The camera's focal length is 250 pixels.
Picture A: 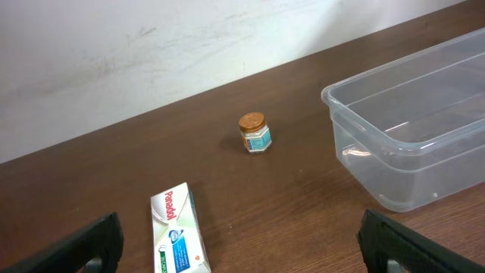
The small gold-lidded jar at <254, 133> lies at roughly 36.2cm from the camera.
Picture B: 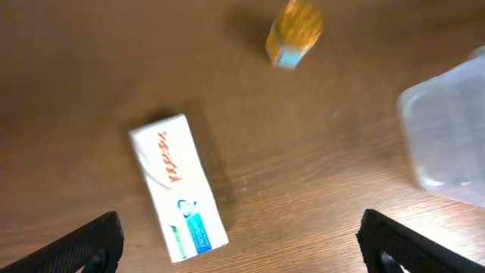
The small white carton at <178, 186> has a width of 5.1cm.
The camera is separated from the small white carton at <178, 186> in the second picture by 21.4cm.
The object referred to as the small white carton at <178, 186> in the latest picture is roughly 12.2cm long.
